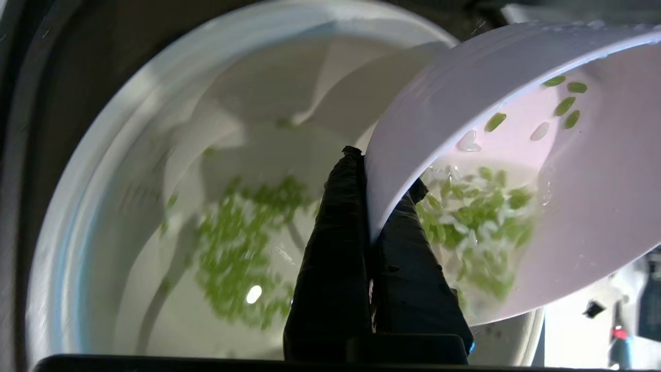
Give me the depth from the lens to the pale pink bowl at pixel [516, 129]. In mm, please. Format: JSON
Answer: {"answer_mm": 146}
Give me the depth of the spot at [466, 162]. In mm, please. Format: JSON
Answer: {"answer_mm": 160}
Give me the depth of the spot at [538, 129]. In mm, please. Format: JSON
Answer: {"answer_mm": 147}
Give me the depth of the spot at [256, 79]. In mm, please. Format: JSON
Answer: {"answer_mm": 199}
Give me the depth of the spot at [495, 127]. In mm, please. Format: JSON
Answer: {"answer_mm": 147}
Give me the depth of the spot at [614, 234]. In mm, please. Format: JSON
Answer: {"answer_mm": 144}
